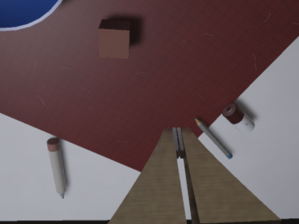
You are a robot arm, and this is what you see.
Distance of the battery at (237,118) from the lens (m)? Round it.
approx. 0.39m
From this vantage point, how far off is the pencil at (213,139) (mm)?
approx. 438mm
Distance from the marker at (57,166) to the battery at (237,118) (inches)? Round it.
approx. 12in
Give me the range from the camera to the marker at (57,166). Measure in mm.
approx. 454mm
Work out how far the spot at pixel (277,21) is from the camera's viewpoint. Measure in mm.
approx. 334mm
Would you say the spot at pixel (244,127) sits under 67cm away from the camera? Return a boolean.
true
